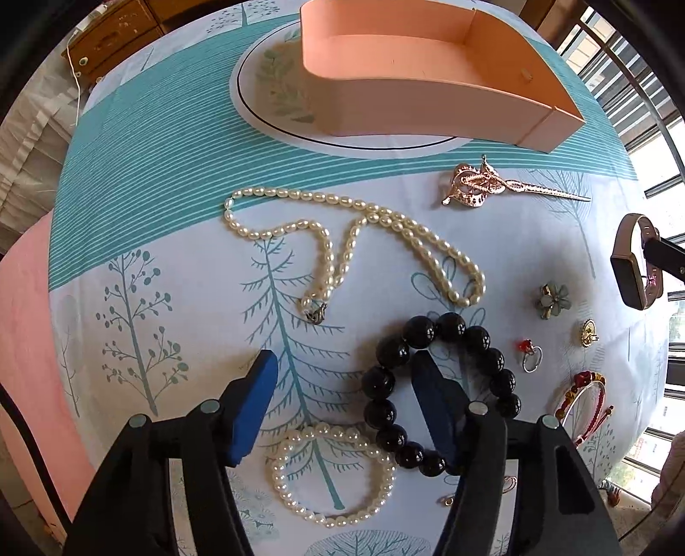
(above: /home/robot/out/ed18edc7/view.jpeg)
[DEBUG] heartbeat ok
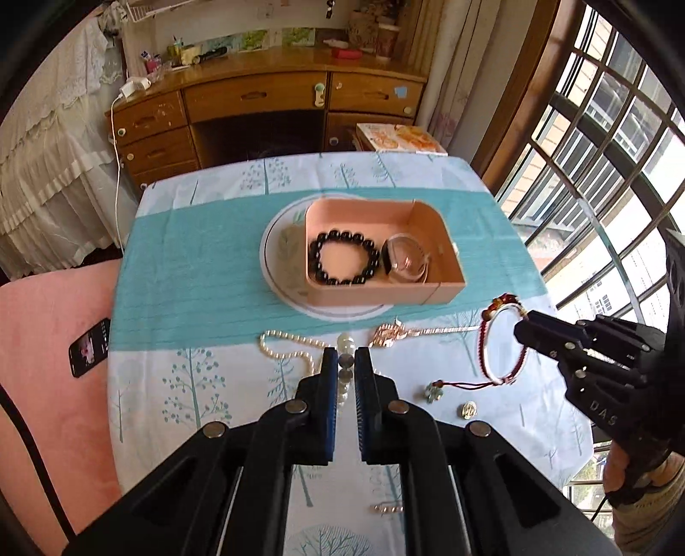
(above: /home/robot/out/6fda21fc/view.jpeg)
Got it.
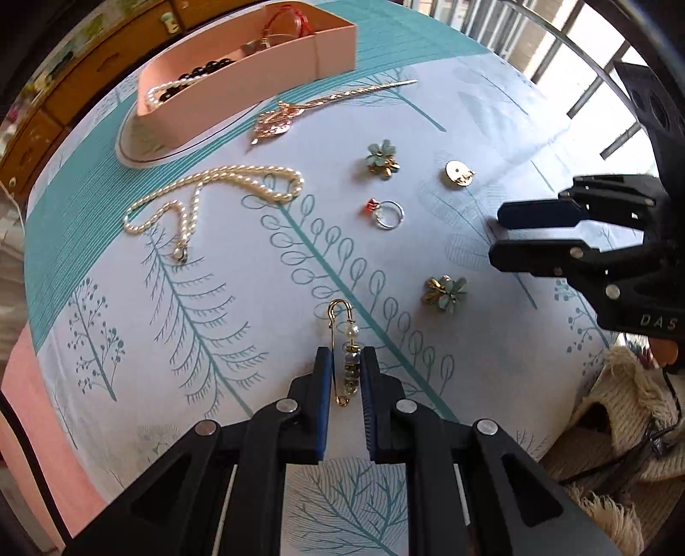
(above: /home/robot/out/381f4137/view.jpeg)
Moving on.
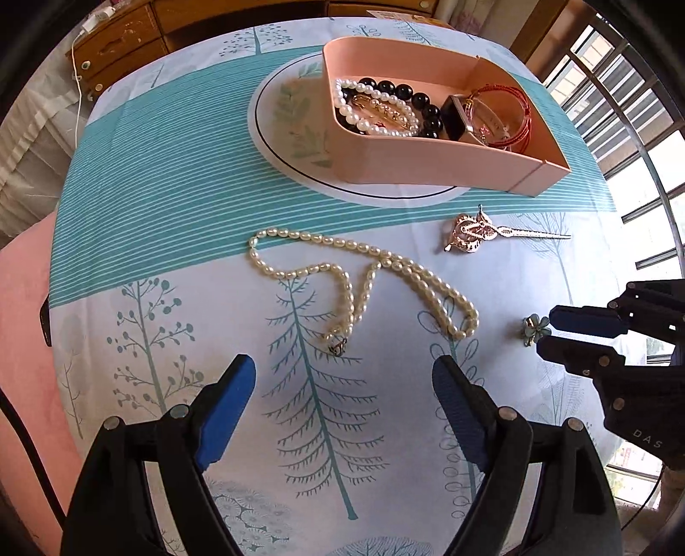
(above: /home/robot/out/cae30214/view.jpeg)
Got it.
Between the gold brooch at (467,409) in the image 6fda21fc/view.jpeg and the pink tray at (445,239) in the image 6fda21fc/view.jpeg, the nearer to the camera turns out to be the gold brooch.
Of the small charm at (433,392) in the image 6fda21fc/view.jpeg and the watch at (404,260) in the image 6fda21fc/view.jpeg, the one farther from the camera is the watch.
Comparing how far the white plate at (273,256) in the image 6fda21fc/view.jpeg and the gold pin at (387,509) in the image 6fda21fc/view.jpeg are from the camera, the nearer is the gold pin.
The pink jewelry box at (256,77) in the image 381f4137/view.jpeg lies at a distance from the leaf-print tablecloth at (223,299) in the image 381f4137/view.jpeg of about one hundred sixty-three millimetres.
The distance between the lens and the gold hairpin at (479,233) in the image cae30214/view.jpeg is one hundred fifty-five millimetres.
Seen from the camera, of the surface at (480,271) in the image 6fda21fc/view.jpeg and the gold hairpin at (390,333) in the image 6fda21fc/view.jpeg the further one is the surface at (480,271) in the image 6fda21fc/view.jpeg.
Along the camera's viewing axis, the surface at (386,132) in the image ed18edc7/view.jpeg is one hundred thirty-three millimetres out.
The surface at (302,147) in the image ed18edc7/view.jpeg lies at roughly one hundred thirty-four millimetres from the camera.
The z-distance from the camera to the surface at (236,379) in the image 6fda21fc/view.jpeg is two hundred fifty millimetres.
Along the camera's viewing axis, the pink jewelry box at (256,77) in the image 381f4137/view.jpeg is one hundred forty millimetres out.
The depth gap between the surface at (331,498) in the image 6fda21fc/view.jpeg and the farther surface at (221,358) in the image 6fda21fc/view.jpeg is fifty-seven millimetres.
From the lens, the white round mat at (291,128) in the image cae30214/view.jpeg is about one hundred sixty-five millimetres away.
